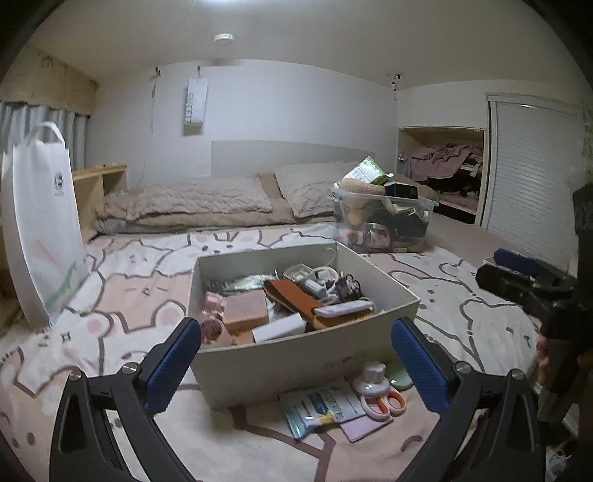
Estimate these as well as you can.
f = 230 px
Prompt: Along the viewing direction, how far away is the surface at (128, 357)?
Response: 274 mm

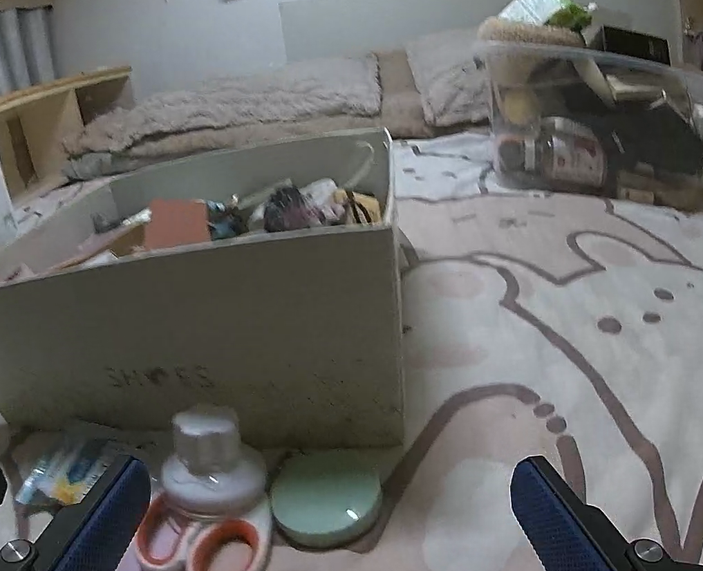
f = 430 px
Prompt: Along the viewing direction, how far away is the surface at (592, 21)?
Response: 430 mm

